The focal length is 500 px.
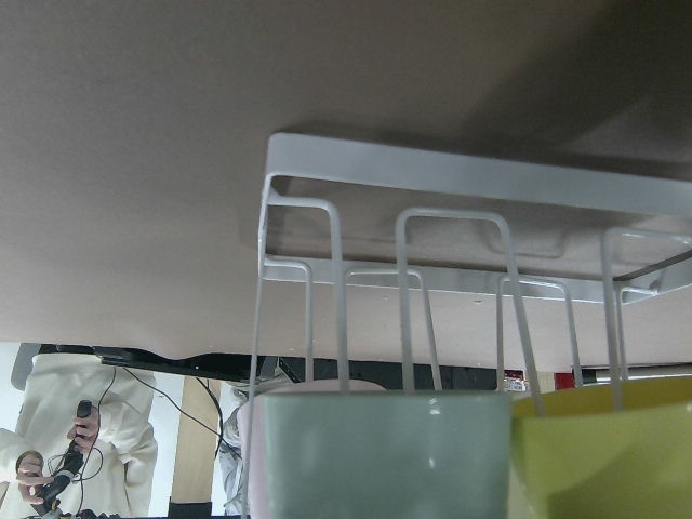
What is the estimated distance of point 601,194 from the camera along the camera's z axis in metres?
0.171

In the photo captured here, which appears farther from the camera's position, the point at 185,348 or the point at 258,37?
the point at 185,348

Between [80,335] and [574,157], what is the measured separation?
0.594 metres

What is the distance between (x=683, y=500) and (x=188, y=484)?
1294 mm

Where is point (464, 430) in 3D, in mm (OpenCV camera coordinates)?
(31, 45, 133)

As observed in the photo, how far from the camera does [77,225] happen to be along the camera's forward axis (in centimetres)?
24.1

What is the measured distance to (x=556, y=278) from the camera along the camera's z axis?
11.94 inches

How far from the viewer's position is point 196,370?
76.1 centimetres

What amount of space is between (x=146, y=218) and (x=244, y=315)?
0.231 m

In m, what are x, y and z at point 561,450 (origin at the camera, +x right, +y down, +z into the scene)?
(0.061, 0.053, 0.142)

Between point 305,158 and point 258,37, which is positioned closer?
point 258,37

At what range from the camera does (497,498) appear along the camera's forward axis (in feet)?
0.458

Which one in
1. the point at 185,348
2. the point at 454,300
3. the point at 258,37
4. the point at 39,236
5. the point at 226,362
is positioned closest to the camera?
the point at 258,37

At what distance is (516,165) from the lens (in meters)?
0.168

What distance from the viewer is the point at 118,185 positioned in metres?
0.196

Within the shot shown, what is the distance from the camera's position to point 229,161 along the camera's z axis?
0.176 m

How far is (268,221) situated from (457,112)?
0.111 m

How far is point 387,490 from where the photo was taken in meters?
0.130

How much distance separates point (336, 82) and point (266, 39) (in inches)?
0.89

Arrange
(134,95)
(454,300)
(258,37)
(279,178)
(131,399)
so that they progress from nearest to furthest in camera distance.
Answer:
(258,37) < (134,95) < (279,178) < (454,300) < (131,399)

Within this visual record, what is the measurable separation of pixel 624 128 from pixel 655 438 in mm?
88

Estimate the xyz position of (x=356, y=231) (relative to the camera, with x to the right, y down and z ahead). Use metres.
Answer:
(0.005, -0.015, 0.240)

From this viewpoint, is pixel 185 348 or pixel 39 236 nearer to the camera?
pixel 39 236
